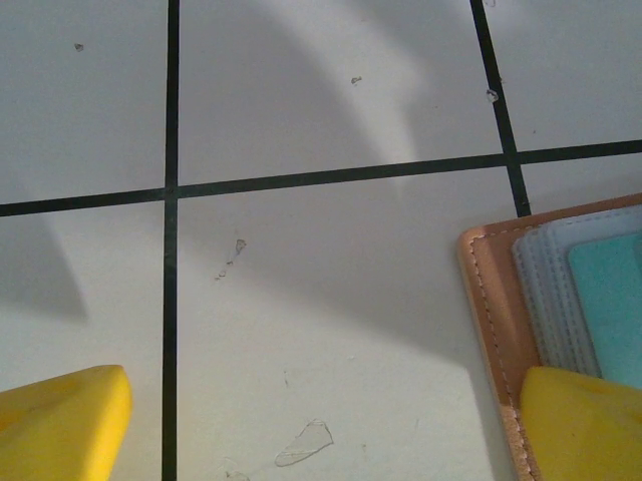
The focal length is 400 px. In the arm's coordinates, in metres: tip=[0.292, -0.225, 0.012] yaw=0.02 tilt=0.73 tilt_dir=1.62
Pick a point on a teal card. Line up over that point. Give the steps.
Teal card: at (612, 301)
Where the gripper would land: (325, 384)
Offset right in the image ≈ 0.067 m
Offset up in the image ≈ 0.020 m
Image right, in the arm's axes = (cos(yaw), sin(yaw)) = (cos(0.02), sin(0.02)) = (1.000, 0.020)
Image up, in the arm's axes = (-sin(yaw), cos(yaw)) = (-0.020, 1.000)
Move = offset right × image right + offset up × image up = 0.067 × (1.000, 0.020) + 0.020 × (-0.020, 1.000) = (0.067, 0.021) m
New position = tip + move = (0.292, -0.225) + (0.067, 0.021) = (0.359, -0.204) m
Distance to move = √(0.067² + 0.021²) = 0.070 m
Already lined up (within 0.02 m)? 0.070 ≥ 0.02, so no
